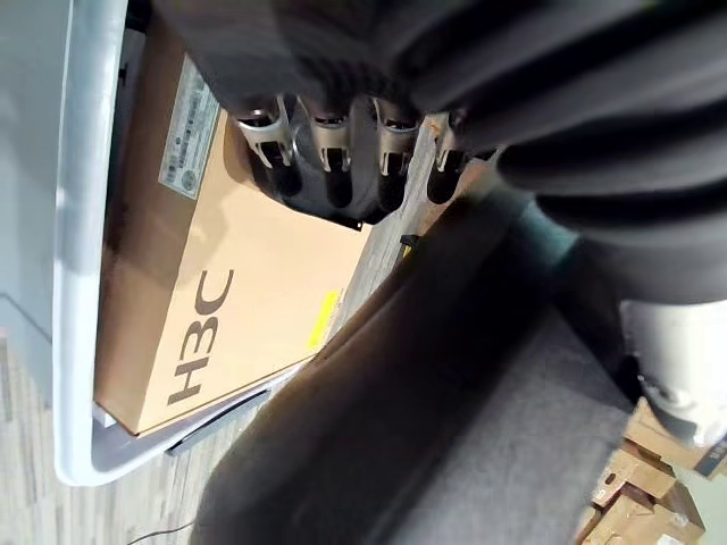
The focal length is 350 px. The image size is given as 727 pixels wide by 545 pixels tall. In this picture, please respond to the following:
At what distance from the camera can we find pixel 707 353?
0.079 m

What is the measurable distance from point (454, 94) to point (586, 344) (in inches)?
2.95

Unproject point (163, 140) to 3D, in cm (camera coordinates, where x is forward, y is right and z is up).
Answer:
(29.3, -17.1, 12.6)

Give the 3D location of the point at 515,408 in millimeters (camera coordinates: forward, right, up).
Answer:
(95, 39, -31)

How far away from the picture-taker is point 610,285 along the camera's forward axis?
81mm

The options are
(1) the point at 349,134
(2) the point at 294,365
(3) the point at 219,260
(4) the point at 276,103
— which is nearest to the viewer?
(4) the point at 276,103

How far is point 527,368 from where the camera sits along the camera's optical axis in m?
0.095

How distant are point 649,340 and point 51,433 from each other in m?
1.200

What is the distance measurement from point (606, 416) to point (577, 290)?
0.035 m

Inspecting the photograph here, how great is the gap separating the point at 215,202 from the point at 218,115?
0.069m

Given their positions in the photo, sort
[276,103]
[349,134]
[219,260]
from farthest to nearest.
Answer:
1. [219,260]
2. [349,134]
3. [276,103]

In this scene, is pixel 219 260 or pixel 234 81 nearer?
pixel 234 81

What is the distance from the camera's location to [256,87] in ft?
0.287

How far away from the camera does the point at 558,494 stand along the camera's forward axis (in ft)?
0.324

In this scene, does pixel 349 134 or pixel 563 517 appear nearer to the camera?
pixel 563 517

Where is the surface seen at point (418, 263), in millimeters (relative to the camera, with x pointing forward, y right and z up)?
(131, 18, 11)

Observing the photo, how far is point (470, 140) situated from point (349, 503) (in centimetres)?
8.6

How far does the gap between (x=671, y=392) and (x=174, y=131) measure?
34.4cm

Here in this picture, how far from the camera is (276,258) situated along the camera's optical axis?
0.403 metres

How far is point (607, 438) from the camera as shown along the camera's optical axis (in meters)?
0.096

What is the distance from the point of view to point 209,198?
29.8 cm

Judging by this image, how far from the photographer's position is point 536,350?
0.095 meters
